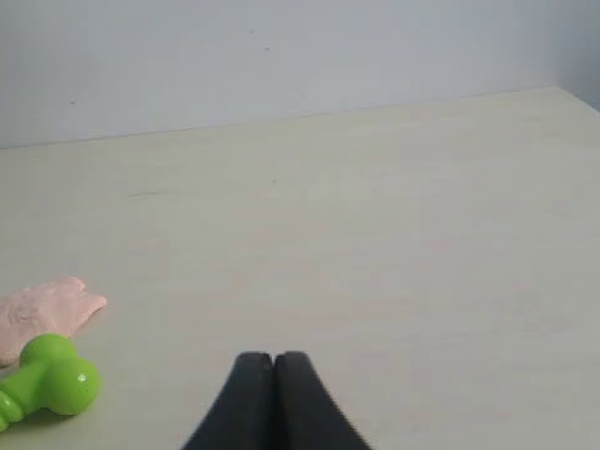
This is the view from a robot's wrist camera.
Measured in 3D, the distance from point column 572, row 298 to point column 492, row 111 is 31.9 cm.
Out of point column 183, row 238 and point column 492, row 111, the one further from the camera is point column 492, row 111.
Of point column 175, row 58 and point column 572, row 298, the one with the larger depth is point column 175, row 58.
